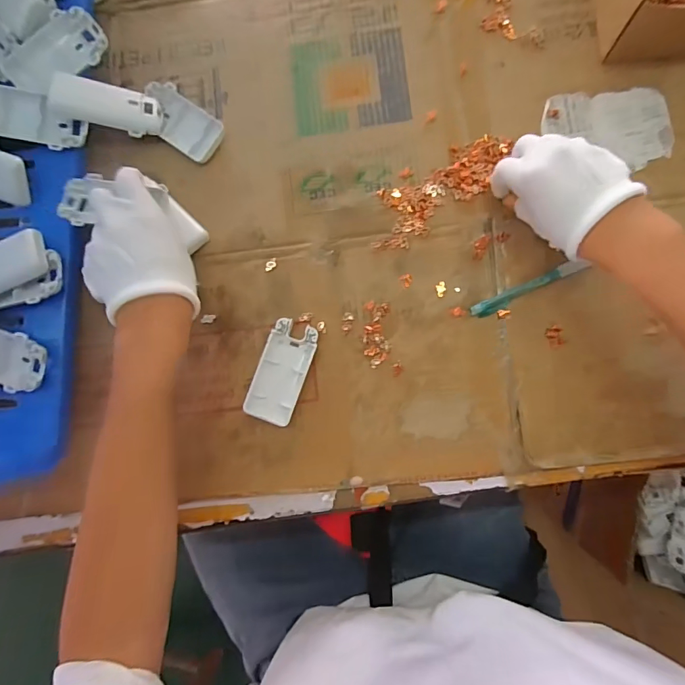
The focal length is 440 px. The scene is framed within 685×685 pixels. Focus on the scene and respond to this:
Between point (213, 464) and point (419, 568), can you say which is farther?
point (419, 568)

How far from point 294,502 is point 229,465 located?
0.07m

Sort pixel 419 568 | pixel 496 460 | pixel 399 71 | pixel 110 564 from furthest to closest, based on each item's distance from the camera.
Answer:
pixel 419 568
pixel 399 71
pixel 496 460
pixel 110 564

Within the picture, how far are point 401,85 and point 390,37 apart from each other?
0.05 m

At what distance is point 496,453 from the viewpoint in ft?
1.30

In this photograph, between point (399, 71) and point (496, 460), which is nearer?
point (496, 460)

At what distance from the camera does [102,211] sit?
0.34m

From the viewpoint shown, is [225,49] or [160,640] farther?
[225,49]

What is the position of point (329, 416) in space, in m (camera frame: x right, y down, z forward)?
(-0.013, 0.069, 0.411)

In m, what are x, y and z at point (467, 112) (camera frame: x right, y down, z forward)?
(0.123, -0.226, 0.429)

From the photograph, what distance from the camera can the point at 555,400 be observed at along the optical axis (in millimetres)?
398

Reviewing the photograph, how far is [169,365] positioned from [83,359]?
0.15m

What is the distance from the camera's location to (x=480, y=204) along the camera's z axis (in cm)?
41.7

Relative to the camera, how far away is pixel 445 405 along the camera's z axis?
40.6 centimetres

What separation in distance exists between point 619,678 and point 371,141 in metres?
0.46

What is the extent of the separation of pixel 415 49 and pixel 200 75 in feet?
0.73

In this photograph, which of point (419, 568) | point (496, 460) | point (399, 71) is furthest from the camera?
point (419, 568)

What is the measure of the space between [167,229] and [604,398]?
15.90 inches

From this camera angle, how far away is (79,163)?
0.42 metres

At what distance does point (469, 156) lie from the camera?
420 mm

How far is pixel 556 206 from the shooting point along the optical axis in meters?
0.33

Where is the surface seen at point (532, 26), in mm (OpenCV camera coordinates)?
(187, -311, 431)

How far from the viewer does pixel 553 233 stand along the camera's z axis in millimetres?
344
